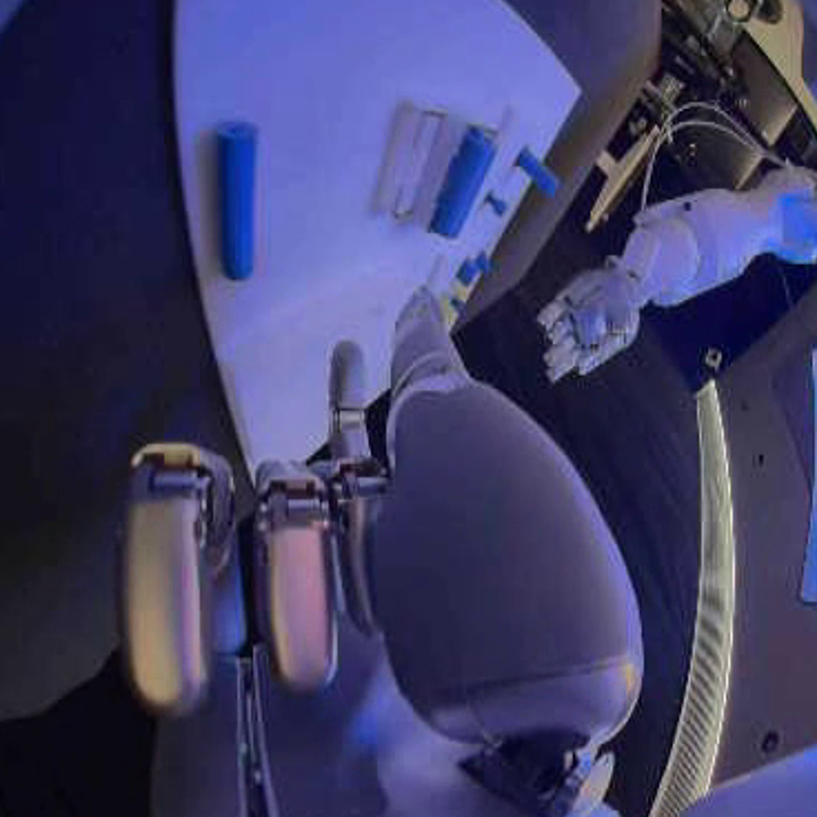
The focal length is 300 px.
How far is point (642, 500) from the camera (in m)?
1.15
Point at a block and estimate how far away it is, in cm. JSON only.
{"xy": [465, 180], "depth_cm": 16.4}
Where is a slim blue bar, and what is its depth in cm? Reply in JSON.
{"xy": [236, 196], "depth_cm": 8.6}
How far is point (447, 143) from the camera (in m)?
0.15
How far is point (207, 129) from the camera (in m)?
0.07
